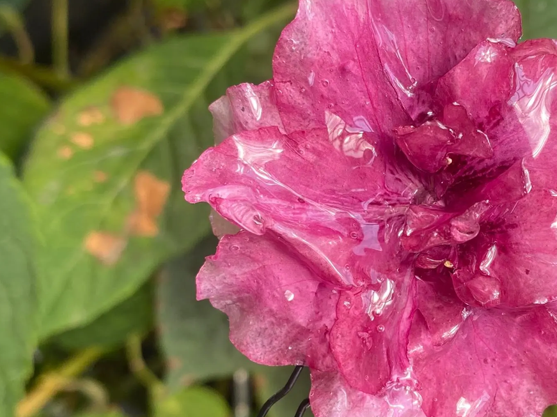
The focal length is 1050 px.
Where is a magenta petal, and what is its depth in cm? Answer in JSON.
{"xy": [384, 32], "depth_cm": 17.3}
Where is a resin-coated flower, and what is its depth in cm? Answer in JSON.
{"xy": [431, 210], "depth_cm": 17.0}
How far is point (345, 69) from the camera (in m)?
0.171
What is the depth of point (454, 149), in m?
0.171
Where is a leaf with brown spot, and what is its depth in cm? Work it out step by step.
Position in the image: (126, 172)
Edges: (39, 332), (286, 7)
Size in pixels = √((286 - 39)² + (332 - 7)²) = 408 px
Real size ≈ 11.3 cm
Distance = focal length × real size / size in pixels = 1050 × 11.3 / 408 = 29.1 cm
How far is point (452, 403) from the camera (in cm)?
17.0
